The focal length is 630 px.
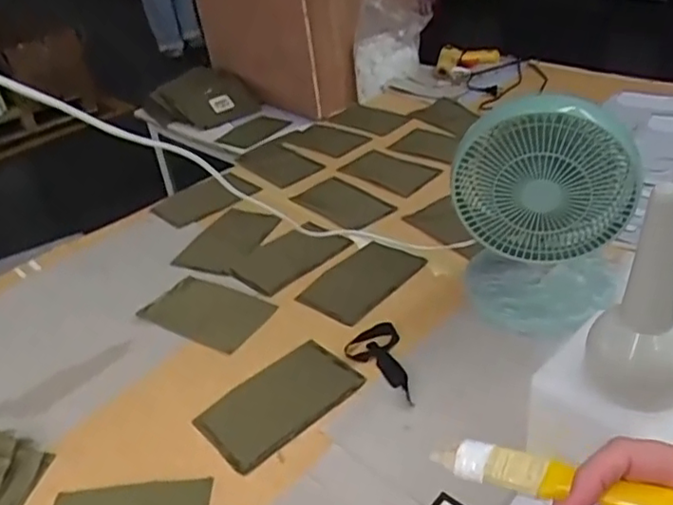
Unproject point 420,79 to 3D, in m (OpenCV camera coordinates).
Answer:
(0.194, -0.397, 1.433)

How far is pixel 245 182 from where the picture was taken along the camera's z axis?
1.239 metres

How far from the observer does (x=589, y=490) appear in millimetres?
316

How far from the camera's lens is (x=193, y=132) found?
5.142 ft

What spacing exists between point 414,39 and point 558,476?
1.172 m

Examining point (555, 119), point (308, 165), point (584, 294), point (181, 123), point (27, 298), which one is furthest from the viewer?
point (181, 123)

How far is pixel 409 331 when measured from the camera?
96.6 cm

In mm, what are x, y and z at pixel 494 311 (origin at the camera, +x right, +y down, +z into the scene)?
(213, 80, 840)

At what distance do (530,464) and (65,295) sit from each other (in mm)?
938

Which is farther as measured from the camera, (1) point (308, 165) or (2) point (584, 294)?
(1) point (308, 165)

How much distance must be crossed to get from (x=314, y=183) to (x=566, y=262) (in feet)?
1.798

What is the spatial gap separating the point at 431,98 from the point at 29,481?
110.7 centimetres

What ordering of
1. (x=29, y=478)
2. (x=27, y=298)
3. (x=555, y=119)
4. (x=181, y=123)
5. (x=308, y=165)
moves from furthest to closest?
(x=181, y=123) > (x=308, y=165) > (x=27, y=298) > (x=29, y=478) > (x=555, y=119)

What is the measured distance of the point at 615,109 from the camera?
48.86 inches

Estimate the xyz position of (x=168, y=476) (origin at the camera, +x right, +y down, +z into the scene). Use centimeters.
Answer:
(-18.8, 25.2, 72.2)

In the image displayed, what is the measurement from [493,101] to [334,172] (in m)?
0.480

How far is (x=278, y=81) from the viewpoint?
4.966ft

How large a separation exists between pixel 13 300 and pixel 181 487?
1.842 ft

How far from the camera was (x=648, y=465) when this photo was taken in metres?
0.306

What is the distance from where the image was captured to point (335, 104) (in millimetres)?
1545

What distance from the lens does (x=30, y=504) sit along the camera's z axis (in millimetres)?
719

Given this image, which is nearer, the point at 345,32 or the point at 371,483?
the point at 371,483

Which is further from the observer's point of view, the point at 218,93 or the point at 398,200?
the point at 218,93
